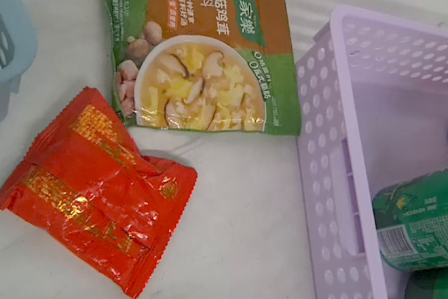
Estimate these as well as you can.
<question>What's the camera depth reading for the green snack packet at column 202, row 37? Measure in cm.</question>
<answer>34.6</answer>
<question>What is the maximum extent of the crinkled red foil packet at column 107, row 198? Measure in cm.</question>
<answer>9.9</answer>
<question>Report the depth value at the crinkled red foil packet at column 107, row 198. Measure in cm.</question>
<answer>27.0</answer>
